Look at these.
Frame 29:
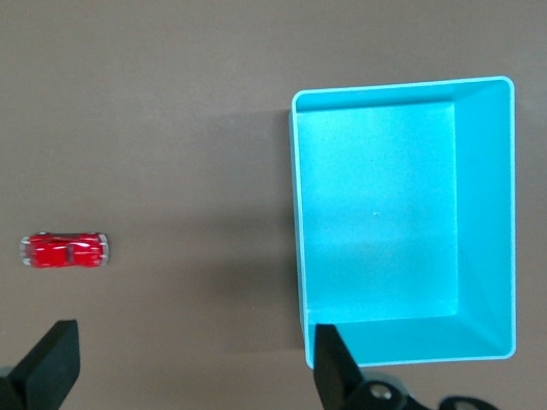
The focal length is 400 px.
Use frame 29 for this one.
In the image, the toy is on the left.
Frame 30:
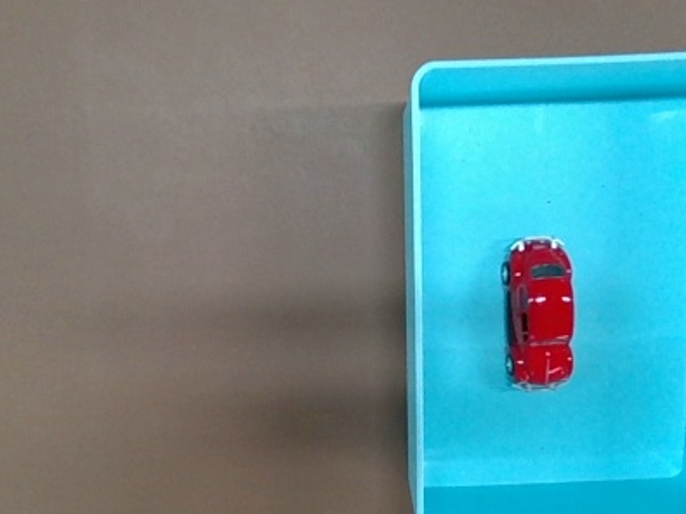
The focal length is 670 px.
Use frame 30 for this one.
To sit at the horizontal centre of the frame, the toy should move left.
